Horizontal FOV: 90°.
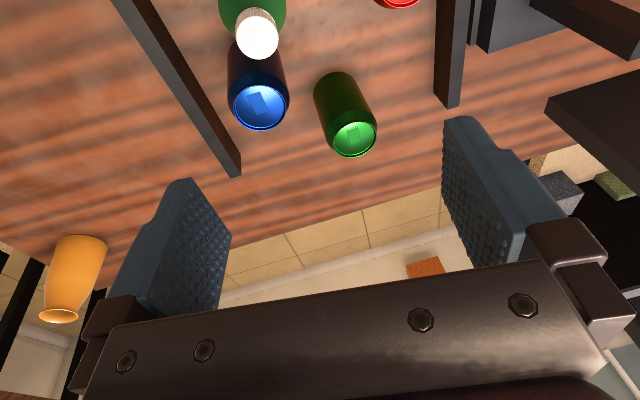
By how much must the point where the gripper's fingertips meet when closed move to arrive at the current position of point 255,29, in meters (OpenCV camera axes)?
(-0.046, -0.112, 0.092)

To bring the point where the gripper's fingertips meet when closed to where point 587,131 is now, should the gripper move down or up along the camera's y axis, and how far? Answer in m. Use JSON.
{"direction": "up", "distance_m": 0.053}

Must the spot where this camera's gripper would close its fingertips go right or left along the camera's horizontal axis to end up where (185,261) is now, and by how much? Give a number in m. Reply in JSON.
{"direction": "left", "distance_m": 0.046}

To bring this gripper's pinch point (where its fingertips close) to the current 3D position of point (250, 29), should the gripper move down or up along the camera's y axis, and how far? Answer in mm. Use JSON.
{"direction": "up", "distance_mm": 112}

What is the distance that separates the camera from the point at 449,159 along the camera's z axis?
11.4 centimetres

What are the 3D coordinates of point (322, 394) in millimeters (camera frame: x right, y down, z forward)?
(0, 33, 55)

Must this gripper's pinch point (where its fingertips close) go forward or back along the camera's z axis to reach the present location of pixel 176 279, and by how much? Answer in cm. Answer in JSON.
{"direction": "back", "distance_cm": 2.8}

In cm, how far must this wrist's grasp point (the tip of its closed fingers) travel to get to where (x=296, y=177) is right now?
46.0

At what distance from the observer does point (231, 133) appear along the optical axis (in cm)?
49.3

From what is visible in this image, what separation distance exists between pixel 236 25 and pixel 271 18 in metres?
0.025

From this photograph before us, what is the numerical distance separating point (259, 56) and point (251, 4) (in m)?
0.039

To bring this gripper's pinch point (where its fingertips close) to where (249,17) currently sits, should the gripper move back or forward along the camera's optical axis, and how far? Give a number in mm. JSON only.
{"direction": "forward", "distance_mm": 86}

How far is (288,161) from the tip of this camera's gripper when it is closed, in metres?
0.433

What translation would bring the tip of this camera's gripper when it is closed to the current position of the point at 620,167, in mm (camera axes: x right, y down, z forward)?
(236, -20, 123)

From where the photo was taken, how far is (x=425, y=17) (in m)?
0.418

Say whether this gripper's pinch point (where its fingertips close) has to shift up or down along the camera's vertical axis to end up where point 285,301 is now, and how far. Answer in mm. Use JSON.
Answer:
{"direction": "down", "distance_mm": 27}

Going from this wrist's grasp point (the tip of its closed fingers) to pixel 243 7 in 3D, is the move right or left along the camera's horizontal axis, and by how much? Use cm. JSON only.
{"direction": "left", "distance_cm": 5.8}

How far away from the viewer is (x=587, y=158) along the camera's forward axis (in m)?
1.188

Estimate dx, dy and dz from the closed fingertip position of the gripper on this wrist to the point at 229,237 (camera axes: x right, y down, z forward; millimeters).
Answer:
(-42, 23, 14)
